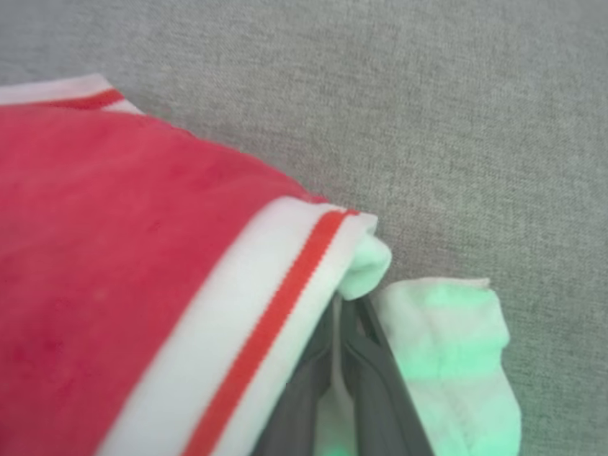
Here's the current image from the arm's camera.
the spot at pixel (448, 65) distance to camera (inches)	5.1
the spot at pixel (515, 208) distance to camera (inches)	4.6
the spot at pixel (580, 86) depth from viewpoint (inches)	5.2
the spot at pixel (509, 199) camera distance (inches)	4.6
